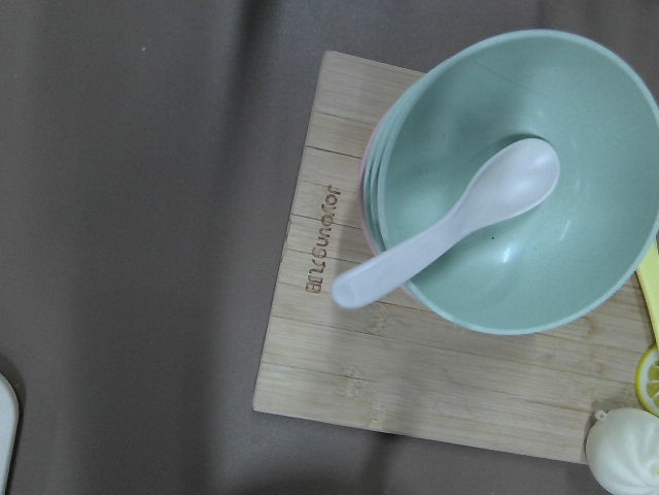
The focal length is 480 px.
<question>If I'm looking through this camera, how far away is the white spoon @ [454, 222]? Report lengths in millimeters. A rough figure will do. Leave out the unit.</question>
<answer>226</answer>
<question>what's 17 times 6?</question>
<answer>17 times 6 is 102.</answer>
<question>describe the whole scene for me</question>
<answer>A stack of bowls, with a pale green one on top holding a whitish spoon, sits on a light wooden board with dark lettering on it. At the lower right there's a white bun-shaped item, a yellow lemon-slice-like piece and part of a yellow object. The background is dark grey-brown, and the edge of something white shows at the lower left.</answer>
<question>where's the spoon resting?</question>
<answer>The spoon is in the top bowl of the stack, with its handle sticking out over the rim.</answer>
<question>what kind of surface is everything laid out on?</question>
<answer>It's a plain dark grey-brown surface with some soft creases or shadows, possibly a cloth or sheet.</answer>
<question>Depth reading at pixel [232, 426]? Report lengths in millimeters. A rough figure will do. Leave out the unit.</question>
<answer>322</answer>
